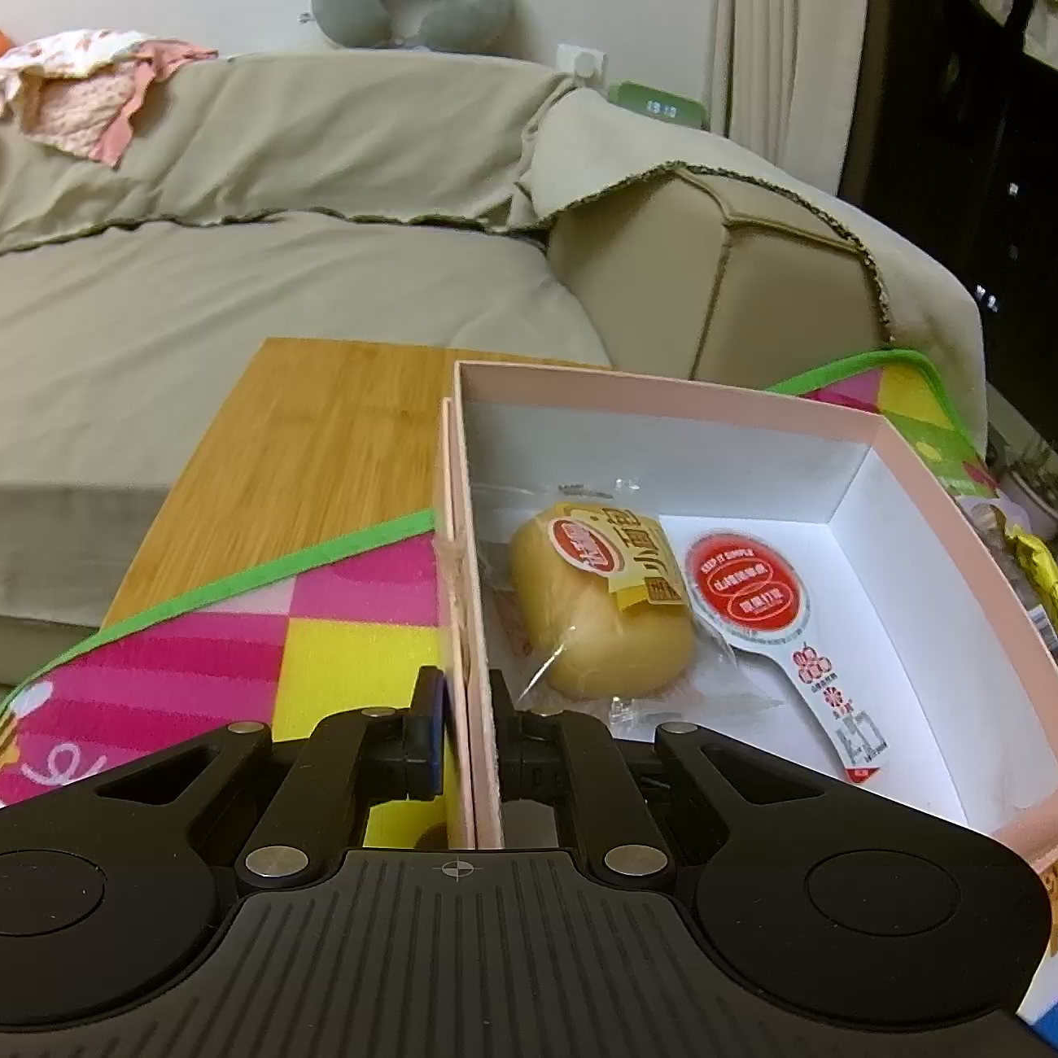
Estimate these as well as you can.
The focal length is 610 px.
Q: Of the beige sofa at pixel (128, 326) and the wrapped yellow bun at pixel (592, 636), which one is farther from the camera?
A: the beige sofa
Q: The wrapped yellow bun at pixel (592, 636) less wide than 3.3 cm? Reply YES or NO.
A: NO
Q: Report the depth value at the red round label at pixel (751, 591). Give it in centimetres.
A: 20.1 cm
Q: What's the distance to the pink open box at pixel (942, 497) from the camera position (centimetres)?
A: 16.9 cm
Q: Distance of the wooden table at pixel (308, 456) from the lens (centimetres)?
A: 27.4 cm
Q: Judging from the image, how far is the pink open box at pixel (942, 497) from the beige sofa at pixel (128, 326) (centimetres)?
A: 61.6 cm
